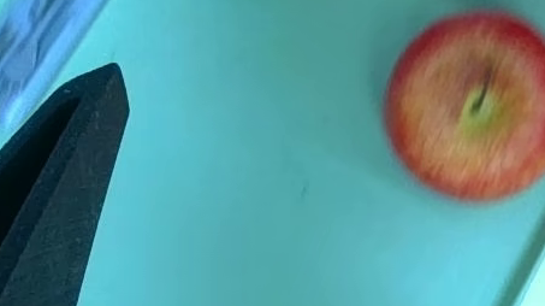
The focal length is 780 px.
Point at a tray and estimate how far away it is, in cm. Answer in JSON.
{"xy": [302, 295], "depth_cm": 35.6}
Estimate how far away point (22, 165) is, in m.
0.094
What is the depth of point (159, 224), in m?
0.362
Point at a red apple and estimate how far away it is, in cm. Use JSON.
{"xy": [478, 96], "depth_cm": 29.6}
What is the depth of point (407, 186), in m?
0.360
